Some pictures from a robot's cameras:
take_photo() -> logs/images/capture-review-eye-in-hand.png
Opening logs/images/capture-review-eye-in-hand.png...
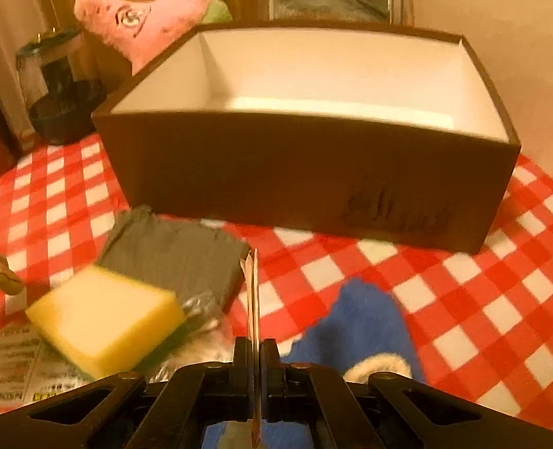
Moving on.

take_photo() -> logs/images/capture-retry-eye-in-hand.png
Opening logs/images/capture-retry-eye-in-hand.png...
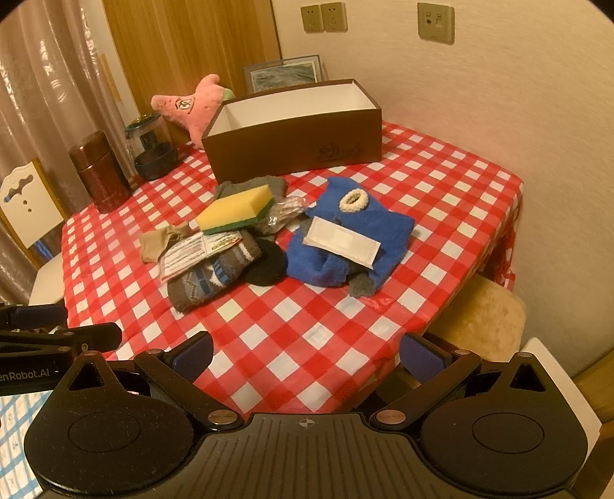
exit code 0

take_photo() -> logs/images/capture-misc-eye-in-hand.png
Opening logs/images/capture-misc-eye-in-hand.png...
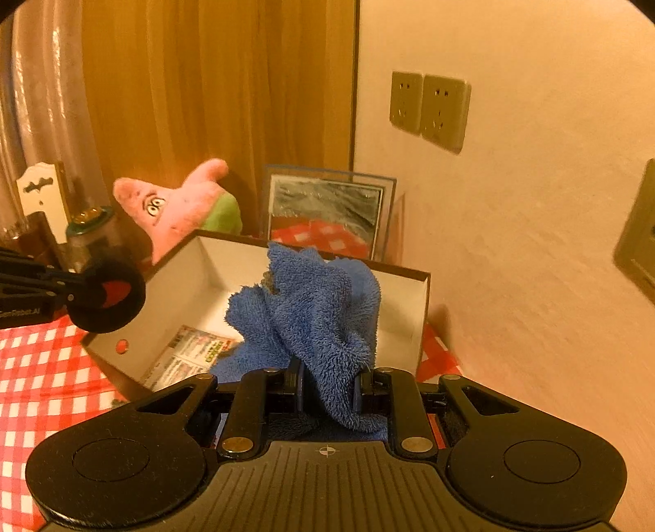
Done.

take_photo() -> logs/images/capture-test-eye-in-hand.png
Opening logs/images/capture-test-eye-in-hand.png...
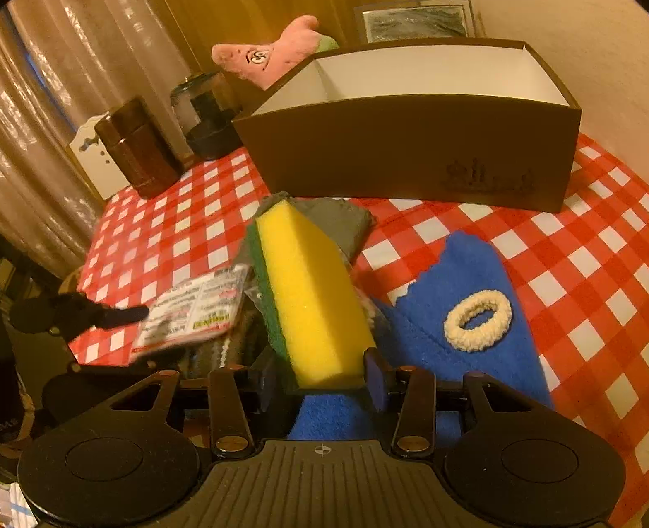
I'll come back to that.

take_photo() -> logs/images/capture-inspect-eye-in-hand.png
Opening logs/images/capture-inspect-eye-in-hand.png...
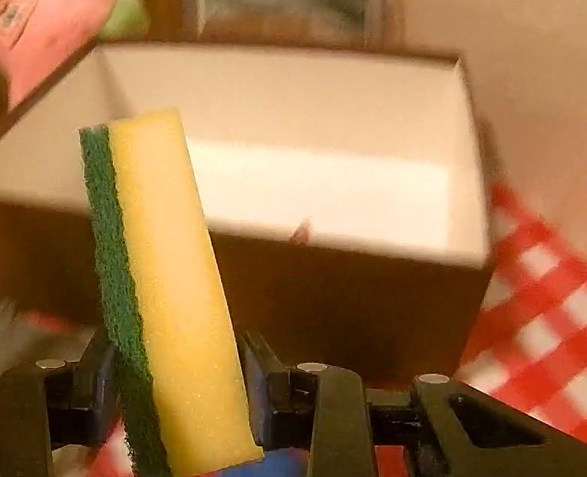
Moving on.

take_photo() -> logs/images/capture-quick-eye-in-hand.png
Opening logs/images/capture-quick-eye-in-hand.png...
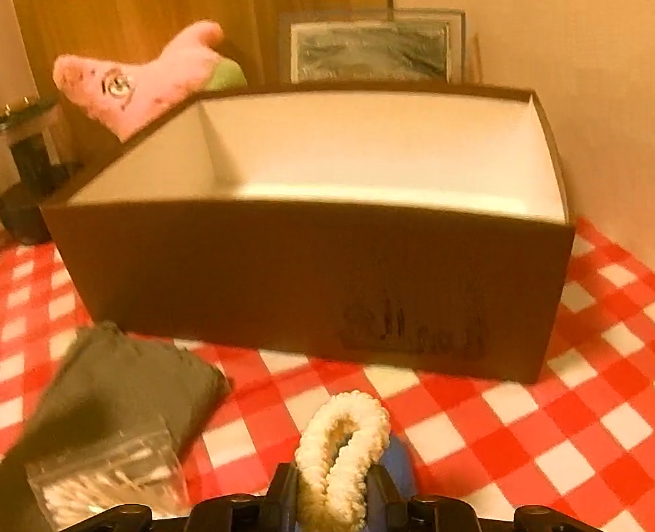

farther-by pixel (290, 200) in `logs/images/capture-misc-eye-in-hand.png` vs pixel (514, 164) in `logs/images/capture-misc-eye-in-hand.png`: 241 mm.
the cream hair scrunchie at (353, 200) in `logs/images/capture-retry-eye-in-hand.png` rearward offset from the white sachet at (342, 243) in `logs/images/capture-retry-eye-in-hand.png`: 113 mm.
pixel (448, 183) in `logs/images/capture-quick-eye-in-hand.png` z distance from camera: 484 mm.
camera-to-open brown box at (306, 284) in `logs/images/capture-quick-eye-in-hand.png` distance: 289 mm.
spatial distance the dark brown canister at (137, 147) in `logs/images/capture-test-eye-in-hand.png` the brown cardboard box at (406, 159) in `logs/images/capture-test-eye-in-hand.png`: 471 mm.
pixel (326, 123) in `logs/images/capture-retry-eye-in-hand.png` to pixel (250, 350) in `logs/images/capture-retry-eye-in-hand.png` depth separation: 149 mm.
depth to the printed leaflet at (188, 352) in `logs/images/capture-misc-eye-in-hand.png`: 391 mm.
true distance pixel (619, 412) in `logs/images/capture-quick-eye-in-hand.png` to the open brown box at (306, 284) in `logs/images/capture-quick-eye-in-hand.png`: 210 mm.
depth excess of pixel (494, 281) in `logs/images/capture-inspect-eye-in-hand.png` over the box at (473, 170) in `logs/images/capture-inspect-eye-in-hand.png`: 60 mm.
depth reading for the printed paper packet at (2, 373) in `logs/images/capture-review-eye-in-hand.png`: 229 mm.
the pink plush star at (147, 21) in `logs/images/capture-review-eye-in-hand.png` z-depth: 473 mm.
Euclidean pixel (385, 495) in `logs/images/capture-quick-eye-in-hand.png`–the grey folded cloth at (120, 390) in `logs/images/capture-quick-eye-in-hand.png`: 258 mm.
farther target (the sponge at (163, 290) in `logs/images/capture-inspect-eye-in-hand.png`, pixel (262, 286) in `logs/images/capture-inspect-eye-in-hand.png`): Pixel (262, 286) in `logs/images/capture-inspect-eye-in-hand.png`.
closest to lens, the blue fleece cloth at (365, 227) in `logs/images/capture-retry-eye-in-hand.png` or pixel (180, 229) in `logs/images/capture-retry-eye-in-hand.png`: The blue fleece cloth at (365, 227) in `logs/images/capture-retry-eye-in-hand.png`.
